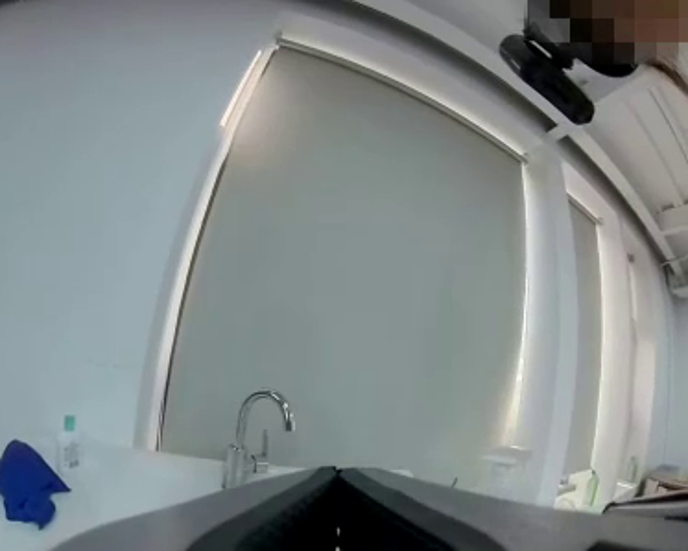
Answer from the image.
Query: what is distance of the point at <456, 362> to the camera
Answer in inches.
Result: 43 in
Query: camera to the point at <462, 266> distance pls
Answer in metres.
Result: 1.22 m
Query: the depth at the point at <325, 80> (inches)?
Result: 49 in
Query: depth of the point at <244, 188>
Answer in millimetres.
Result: 962 mm
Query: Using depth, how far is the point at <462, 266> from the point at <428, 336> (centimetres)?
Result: 38 cm
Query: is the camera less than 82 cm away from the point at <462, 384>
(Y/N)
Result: N
